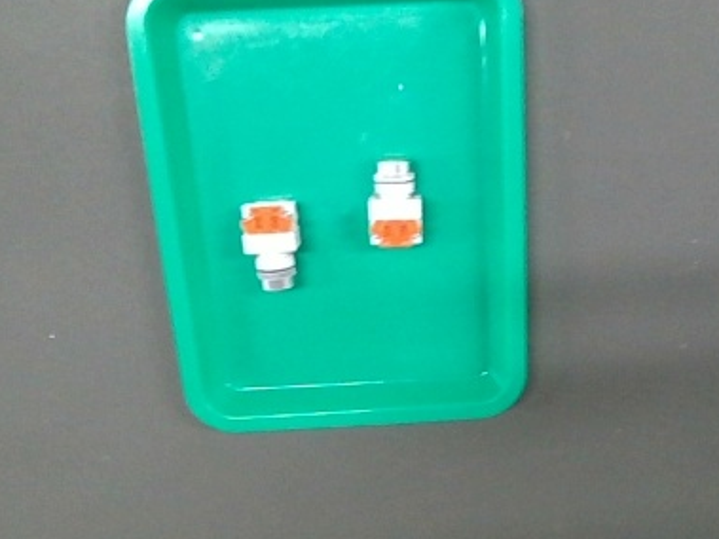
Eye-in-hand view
- closest to cam between point (44, 500) and point (710, 198)?
(A) point (710, 198)
(B) point (44, 500)
- A
- Would you say point (712, 154) sits under 30 centimeters away from the camera?
(A) No
(B) Yes
- A
- Could you estimate how far point (431, 188) is from the camera?
(A) 203.4 centimeters
(B) 106.3 centimeters
(C) 55.6 centimeters
- C
- How far does point (6, 219) lie from the point of view of this shot?
(A) 33.3 centimeters
(B) 58.6 centimeters
(C) 18.9 centimeters
(D) 103.2 centimeters
- B
- Camera distance of point (513, 190)?
(A) 107.7 centimeters
(B) 451.2 centimeters
(C) 220.4 centimeters
(D) 52.6 centimeters
- D
